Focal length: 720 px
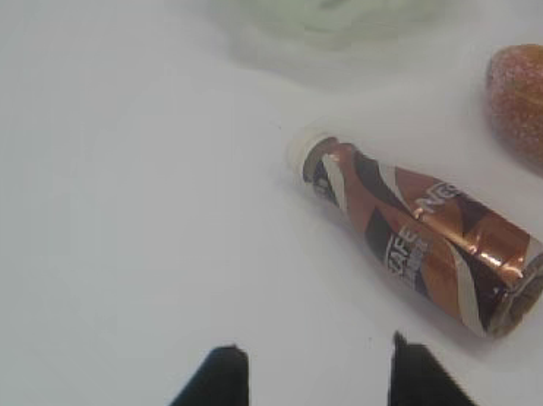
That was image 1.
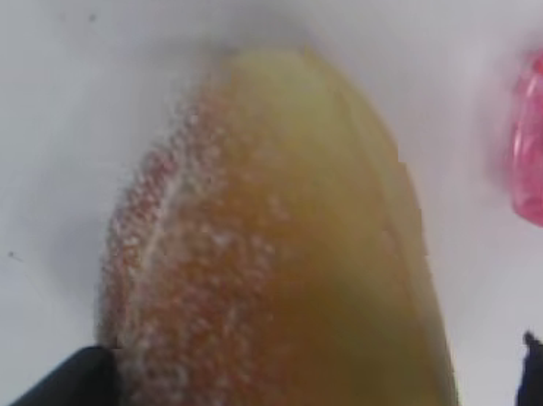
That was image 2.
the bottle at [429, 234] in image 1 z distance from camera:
36cm.
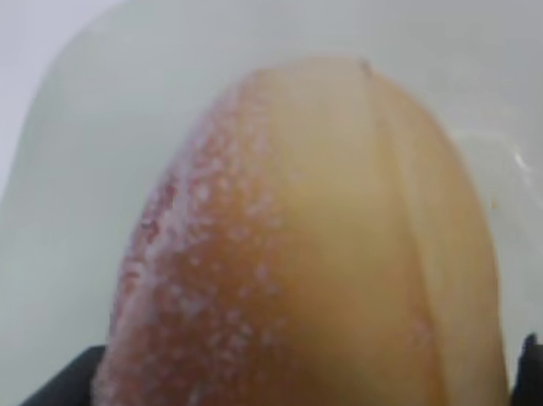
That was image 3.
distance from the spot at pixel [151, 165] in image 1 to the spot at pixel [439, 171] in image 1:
19cm.
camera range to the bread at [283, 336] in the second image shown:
10cm.
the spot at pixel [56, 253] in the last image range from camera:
19cm.
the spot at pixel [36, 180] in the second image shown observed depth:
14cm.
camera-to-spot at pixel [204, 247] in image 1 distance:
43cm.
